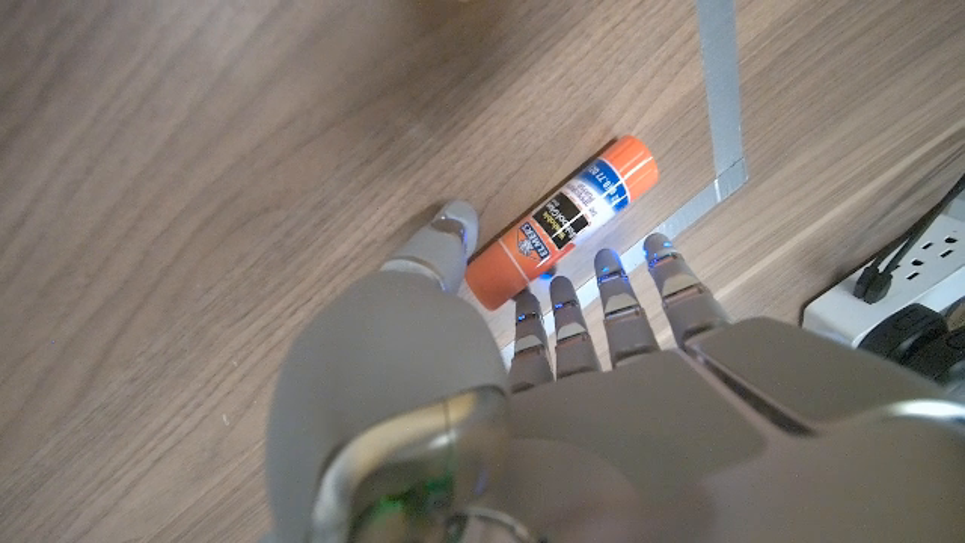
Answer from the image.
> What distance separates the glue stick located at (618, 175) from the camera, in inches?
Roughly 6.2 inches
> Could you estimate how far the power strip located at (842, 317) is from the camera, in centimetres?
Roughly 30.9 centimetres
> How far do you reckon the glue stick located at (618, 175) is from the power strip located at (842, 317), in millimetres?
Roughly 316 millimetres
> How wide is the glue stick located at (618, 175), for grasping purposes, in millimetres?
Roughly 24 millimetres
